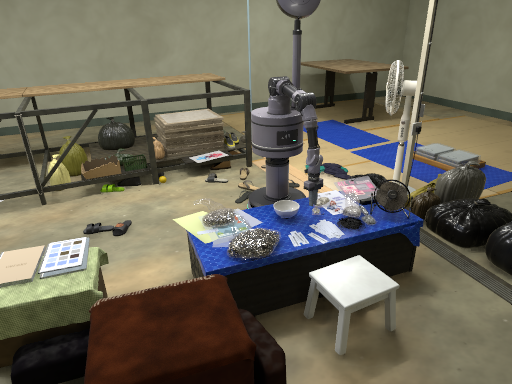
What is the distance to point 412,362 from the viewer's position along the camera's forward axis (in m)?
1.644

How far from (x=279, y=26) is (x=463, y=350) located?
564.7 centimetres

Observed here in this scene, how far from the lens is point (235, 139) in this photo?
4162 millimetres

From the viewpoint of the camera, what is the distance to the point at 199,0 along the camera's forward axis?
553.8 centimetres

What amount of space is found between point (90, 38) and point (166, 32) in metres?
1.074

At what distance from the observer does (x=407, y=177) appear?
263.7 cm

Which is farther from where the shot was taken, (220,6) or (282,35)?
(282,35)

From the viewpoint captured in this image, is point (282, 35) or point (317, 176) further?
point (282, 35)

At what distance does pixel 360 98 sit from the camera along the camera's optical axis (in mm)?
7194

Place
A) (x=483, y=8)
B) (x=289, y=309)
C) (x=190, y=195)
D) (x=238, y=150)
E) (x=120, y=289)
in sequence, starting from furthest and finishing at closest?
(x=483, y=8)
(x=238, y=150)
(x=190, y=195)
(x=120, y=289)
(x=289, y=309)

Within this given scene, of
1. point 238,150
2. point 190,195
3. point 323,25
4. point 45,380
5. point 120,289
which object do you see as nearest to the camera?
point 45,380

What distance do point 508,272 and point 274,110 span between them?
168.0cm

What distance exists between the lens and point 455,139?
4639mm

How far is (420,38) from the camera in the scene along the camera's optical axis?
6.700m

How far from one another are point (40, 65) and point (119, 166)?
2939 mm

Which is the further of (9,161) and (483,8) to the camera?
(483,8)

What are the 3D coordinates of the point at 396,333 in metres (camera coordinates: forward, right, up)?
(1.798, 0.686, -0.691)

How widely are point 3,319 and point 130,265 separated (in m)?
0.841

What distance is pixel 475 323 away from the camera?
1846 mm

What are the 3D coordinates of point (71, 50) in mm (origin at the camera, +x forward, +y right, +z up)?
(5204, -2606, 1999)

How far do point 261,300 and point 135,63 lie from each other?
4801 millimetres

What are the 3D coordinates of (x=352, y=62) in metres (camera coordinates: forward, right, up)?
(5.988, 1.568, 2.105)

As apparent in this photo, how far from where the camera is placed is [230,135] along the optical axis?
4210 mm
